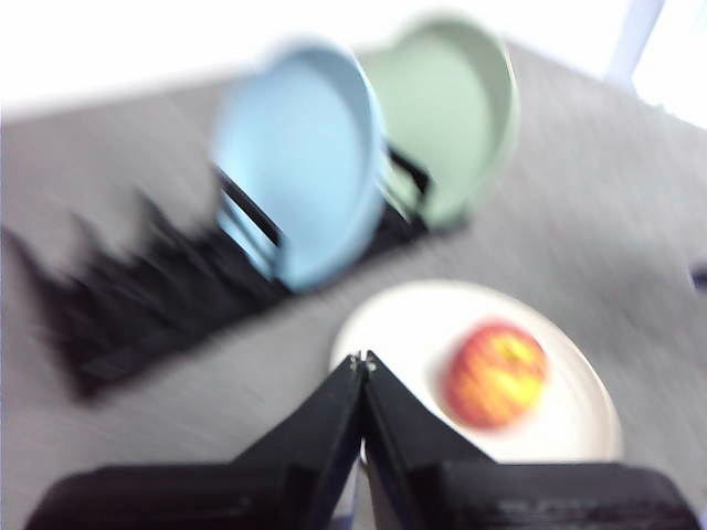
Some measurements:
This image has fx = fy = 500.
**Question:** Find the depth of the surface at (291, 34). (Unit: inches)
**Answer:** 33.7 in

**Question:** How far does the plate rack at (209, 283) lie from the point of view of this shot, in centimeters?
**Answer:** 44.5 cm

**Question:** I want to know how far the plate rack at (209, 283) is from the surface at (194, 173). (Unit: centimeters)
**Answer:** 21.5 cm

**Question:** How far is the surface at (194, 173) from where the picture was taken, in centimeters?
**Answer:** 60.6 cm

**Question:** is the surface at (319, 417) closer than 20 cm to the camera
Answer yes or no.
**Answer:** yes

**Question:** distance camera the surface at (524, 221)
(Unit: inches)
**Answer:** 23.2 in

